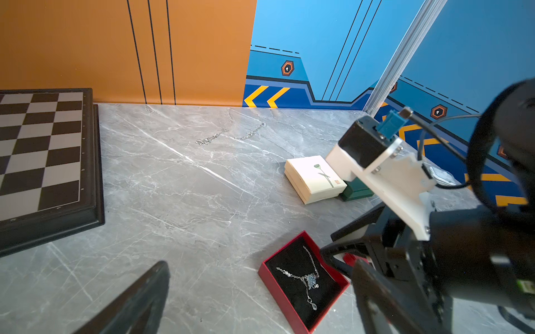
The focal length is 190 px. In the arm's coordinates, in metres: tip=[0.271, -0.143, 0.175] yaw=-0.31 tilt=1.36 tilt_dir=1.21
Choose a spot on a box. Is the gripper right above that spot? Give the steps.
Box: pixel (290, 258)
Where the gripper would land: below the picture
Offset right in the picture: about 0.072 m
Offset up in the picture: about 0.078 m
Picture right, in the arm's axes = (cos(yaw), sin(yaw)) = (cos(-0.31), sin(-0.31)) = (0.952, -0.305)
Picture up, in the arm's axes = (-sin(yaw), cos(yaw)) = (0.305, 0.952)
Move = offset right * picture right + offset up * picture up = 0.072 * (0.952, -0.305) + 0.078 * (0.305, 0.952) = (0.092, 0.052) m
New position = tip + move = (0.271, -0.143) + (0.092, 0.052) = (0.363, -0.091) m
Distance to move = sqrt(0.092^2 + 0.052^2) = 0.106 m
Lined up (within 0.02 m)? 0.106 >= 0.02, so no
